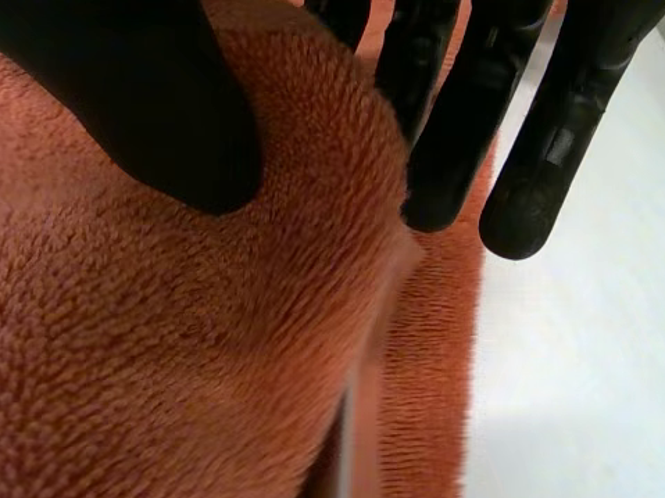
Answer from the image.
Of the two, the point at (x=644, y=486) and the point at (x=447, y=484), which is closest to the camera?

The point at (x=447, y=484).

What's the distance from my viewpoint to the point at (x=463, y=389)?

7.4 in.

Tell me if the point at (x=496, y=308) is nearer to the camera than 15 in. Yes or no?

Yes.

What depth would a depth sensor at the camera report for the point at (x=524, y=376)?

8.1 in.

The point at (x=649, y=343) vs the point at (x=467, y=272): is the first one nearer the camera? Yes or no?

No.

